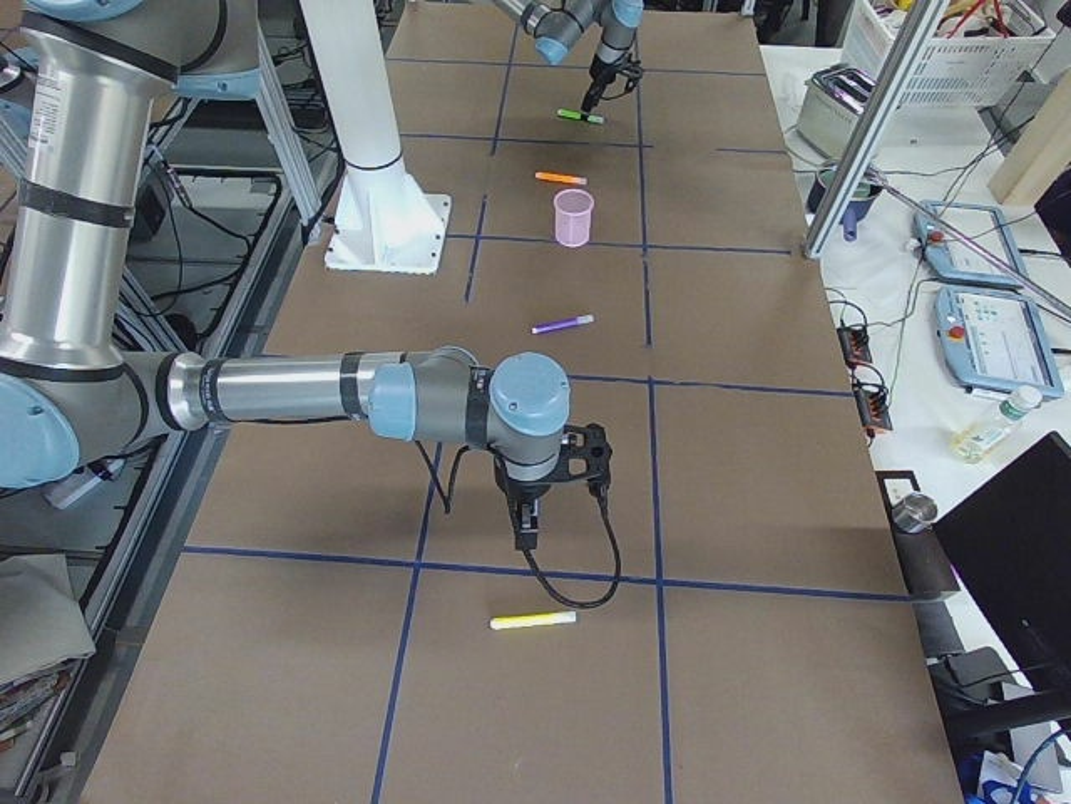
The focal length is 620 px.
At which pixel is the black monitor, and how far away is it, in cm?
(1008, 543), 85.7 cm
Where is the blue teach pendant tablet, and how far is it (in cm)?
(966, 248), 148.2 cm
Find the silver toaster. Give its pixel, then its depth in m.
(834, 97), 1.770 m
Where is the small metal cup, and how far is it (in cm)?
(914, 513), 108.8 cm
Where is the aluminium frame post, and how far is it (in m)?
(884, 111), 1.129 m
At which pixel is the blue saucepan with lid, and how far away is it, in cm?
(869, 185), 162.5 cm
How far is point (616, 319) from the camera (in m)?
1.34
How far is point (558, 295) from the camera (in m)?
1.38
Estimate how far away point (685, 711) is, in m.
0.90
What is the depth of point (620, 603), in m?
0.98
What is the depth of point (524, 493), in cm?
71.5
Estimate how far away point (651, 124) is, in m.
1.77
